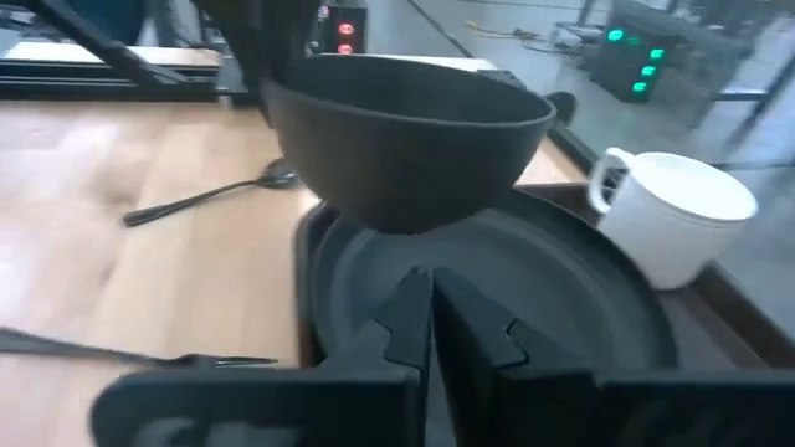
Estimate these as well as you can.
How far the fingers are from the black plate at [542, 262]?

10.4 inches

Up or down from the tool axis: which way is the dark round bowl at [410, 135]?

up

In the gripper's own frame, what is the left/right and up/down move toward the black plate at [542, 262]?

4.5 inches to the right and 3.9 inches down

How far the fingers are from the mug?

10.5 inches

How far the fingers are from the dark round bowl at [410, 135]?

2.5 inches

